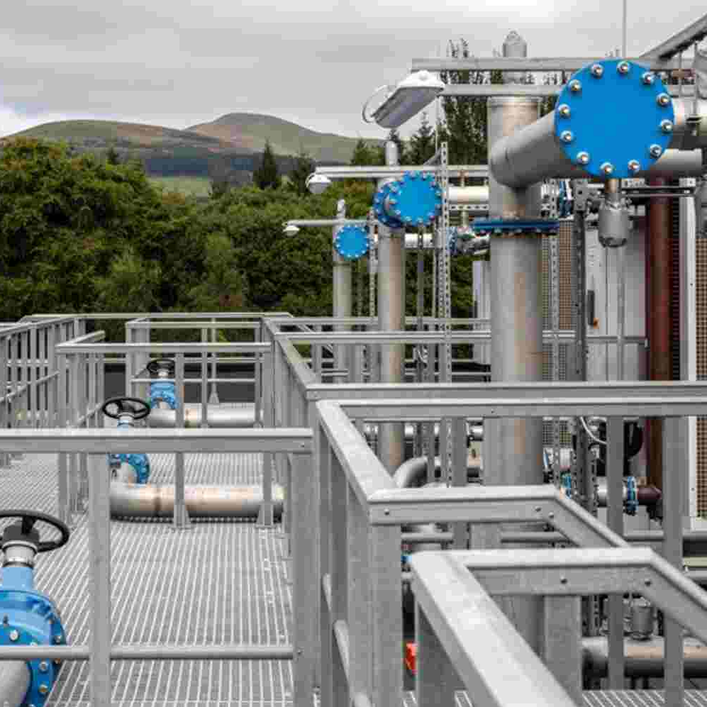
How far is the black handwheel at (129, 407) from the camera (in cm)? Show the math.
Opposite edges: (100, 408), (151, 409)
Physical size: about 35.5 cm
Apparent size = sqrt((151 - 100)^2 + (409 - 408)^2) = 51 px
Focal length: about 1570 px
Depth = focal length * physical size / apparent size = 1570 * 35.5 / 51 = 1092.8 cm
